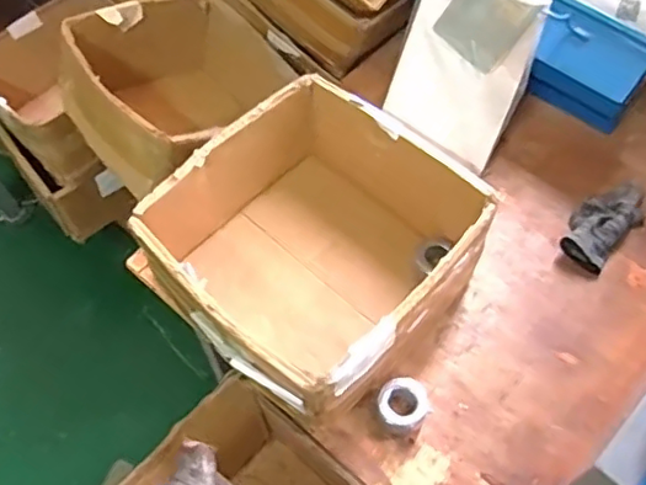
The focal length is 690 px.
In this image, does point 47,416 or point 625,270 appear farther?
point 47,416

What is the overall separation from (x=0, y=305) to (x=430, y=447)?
4.081ft

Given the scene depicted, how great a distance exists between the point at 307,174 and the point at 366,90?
236 millimetres

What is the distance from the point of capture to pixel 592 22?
0.904 metres

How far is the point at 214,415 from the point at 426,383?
0.887 feet

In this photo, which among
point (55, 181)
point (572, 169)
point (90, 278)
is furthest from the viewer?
point (90, 278)

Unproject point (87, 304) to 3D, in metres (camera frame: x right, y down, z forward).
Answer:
(-0.561, 0.148, 1.631)

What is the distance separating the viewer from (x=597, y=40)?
0.915 meters

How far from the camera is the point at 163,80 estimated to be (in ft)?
4.332

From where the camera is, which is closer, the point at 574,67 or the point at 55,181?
the point at 574,67

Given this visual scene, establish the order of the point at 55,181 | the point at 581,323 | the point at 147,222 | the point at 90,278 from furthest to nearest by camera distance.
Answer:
the point at 90,278 > the point at 55,181 > the point at 581,323 > the point at 147,222

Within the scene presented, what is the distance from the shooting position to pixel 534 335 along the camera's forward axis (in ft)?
2.952

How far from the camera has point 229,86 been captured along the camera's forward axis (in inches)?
54.53

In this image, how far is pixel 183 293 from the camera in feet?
2.499

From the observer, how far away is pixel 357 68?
114.7 cm

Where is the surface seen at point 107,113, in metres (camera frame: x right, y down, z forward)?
(-0.334, -0.199, 1.060)

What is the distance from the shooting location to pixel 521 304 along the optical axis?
3.030 feet

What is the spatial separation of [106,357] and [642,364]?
114.8 cm

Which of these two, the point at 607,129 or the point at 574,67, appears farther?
the point at 607,129

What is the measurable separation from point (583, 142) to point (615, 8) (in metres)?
0.209

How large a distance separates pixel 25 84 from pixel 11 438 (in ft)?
2.542

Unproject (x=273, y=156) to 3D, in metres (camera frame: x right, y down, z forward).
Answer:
(-0.069, -0.120, 0.962)

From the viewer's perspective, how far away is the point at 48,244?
67.97 inches
